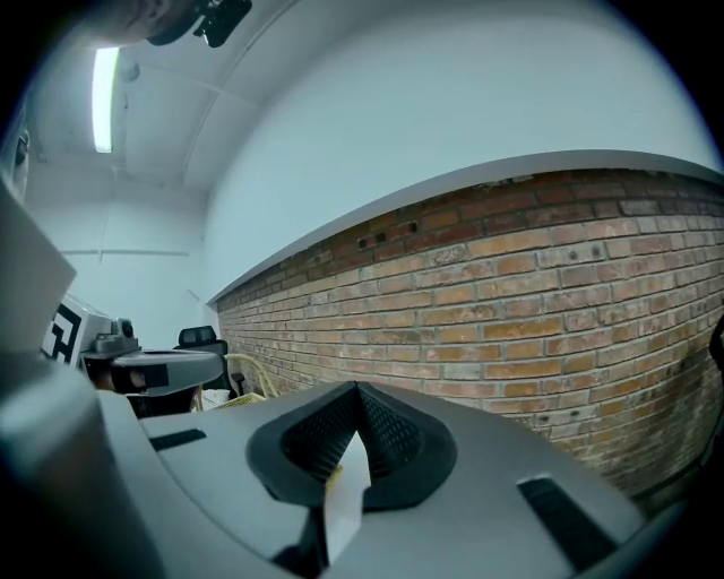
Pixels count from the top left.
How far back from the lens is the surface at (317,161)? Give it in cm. 55.3 centimeters
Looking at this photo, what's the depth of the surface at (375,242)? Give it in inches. 23.5 inches
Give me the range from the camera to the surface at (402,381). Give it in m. 0.559 meters
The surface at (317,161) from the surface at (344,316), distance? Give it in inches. 25.0 inches
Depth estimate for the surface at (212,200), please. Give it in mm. 1663 millimeters
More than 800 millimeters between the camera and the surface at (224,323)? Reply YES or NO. YES
